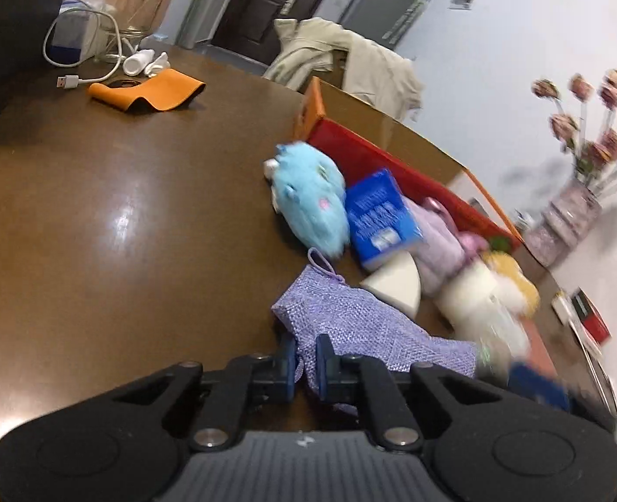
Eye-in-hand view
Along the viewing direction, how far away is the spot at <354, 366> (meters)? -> approx. 0.099 m
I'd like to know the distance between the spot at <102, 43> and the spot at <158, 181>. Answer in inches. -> approx. 11.9 in
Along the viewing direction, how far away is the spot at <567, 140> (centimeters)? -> approx. 57.0 cm
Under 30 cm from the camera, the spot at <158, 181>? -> yes
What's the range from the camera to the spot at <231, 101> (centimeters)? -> approx. 40.8 cm
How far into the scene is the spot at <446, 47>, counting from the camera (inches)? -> approx. 65.8 in
